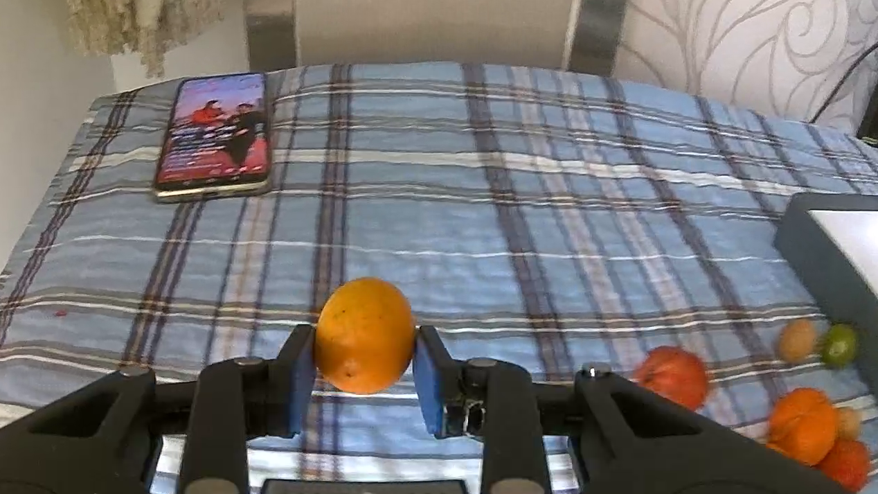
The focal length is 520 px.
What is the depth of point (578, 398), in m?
0.089
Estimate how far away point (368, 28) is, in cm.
50.2
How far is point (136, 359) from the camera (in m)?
0.216
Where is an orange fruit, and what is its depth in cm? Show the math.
Position in the image: (365, 325)
Opposite edges: (359, 394), (370, 278)
Apparent size = sqrt((370 - 359)**2 + (394 - 278)**2) = 117 px
Real size ~ 3.3 cm
Depth = focal length * real size / apparent size = 520 * 3.3 / 117 = 14.7 cm
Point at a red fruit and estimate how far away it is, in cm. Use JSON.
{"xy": [676, 375], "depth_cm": 18.2}
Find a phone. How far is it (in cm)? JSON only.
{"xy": [214, 143], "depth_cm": 34.4}
